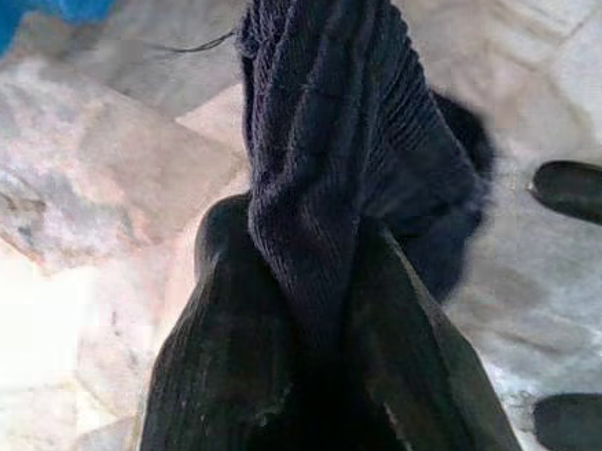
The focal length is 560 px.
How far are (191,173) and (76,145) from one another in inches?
8.52

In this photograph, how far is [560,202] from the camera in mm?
688

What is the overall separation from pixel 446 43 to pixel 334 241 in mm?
804

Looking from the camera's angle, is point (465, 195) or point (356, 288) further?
point (465, 195)

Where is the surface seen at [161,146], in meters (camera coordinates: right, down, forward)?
(-0.219, -0.123, 0.840)

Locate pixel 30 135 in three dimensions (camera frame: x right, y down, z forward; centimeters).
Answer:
(-46.0, -15.3, 89.3)

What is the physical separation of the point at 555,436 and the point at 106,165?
0.701 m

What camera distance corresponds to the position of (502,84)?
2.517 feet

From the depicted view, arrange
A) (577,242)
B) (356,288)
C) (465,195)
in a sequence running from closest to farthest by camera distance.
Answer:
1. (356,288)
2. (465,195)
3. (577,242)

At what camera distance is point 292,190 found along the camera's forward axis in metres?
0.068

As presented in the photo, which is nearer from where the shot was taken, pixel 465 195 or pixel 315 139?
pixel 315 139

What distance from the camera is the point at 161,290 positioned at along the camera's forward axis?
2.573ft

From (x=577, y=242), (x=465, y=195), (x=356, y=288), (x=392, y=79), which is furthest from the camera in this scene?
(x=577, y=242)

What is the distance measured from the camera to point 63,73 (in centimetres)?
90.7

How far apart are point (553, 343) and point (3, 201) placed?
830mm

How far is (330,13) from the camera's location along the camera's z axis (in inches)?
3.12

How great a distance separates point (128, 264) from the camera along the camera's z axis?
0.803 meters

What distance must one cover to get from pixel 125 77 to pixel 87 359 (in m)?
0.450

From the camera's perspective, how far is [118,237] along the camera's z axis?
81.7 cm

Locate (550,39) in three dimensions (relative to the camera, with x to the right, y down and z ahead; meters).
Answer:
(0.342, -0.257, 0.771)

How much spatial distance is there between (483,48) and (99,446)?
0.767m

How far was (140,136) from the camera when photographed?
0.850 meters

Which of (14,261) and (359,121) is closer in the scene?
(359,121)
